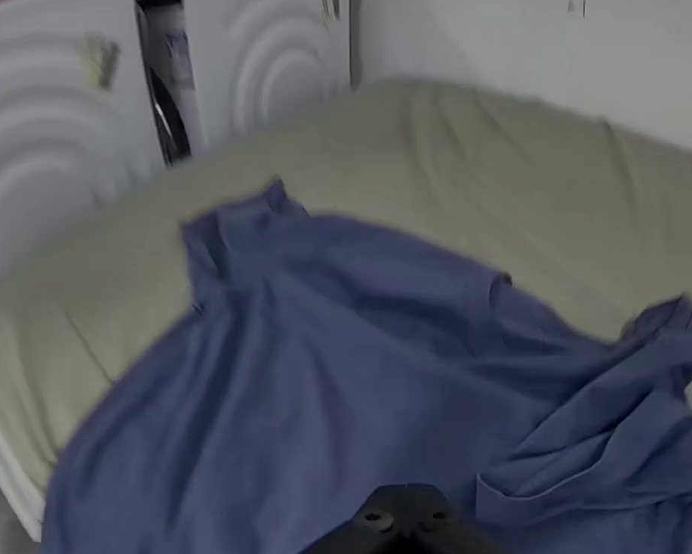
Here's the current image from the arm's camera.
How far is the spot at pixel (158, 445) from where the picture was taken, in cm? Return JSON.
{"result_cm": 22.6}

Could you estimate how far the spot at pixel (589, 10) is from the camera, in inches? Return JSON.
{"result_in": 30.9}

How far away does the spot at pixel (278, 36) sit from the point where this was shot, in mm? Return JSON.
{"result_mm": 915}

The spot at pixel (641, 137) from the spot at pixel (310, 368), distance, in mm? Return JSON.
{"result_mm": 606}

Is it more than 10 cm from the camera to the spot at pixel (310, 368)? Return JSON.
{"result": true}

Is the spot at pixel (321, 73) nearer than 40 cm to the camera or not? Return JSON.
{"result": false}

